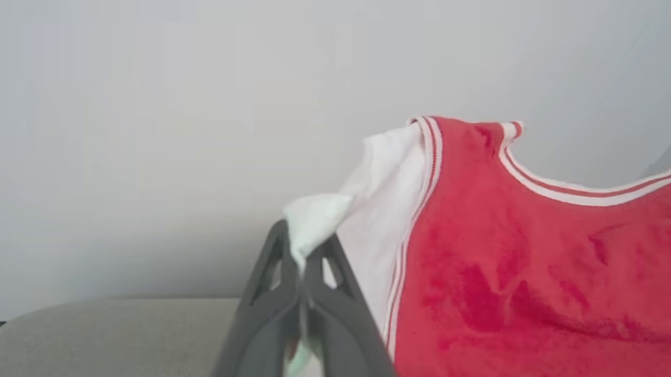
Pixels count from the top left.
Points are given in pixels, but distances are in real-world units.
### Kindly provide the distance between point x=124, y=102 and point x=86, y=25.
~88 mm

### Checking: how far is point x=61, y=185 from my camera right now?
~526 mm

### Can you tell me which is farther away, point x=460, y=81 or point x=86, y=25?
point x=460, y=81

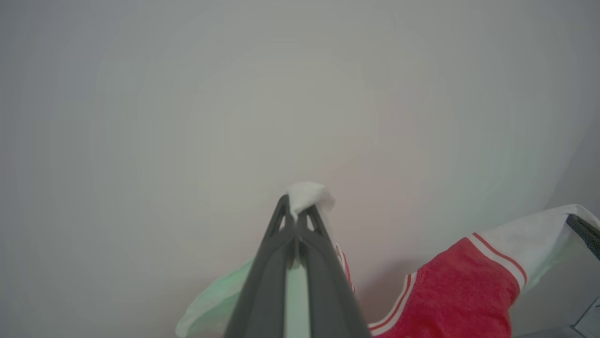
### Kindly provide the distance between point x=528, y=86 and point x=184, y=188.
~404 mm

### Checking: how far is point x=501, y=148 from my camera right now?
~288 mm

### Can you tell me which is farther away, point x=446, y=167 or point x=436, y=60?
point x=446, y=167

